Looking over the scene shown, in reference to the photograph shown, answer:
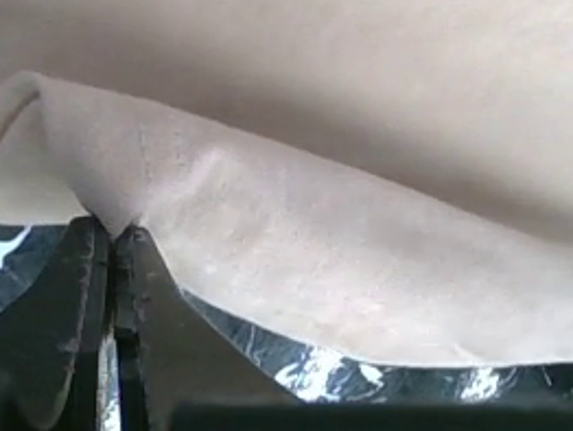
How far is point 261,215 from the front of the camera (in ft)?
0.625

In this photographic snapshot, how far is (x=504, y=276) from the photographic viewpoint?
25.9 centimetres

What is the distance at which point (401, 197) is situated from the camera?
8.99 inches

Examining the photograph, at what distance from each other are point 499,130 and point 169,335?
0.169m

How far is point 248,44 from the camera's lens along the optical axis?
18.6 centimetres

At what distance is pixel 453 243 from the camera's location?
24.3 cm

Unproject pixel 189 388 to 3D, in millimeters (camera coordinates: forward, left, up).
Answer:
(74, 8, -15)

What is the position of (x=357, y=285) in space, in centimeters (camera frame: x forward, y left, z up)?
(22.4, -1.7, -1.7)

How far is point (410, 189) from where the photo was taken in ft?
0.773

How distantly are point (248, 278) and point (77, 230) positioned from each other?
69 millimetres

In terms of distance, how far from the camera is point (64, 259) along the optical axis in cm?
12.0

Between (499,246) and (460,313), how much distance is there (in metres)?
0.022

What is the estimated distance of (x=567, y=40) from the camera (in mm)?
230

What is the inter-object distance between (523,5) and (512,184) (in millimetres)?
60

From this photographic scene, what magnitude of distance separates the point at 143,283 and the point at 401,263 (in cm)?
12.6

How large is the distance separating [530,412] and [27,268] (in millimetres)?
88

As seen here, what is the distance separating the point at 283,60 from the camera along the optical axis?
0.193 metres

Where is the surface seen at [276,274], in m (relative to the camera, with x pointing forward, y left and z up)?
(0.205, 0.003, -0.014)
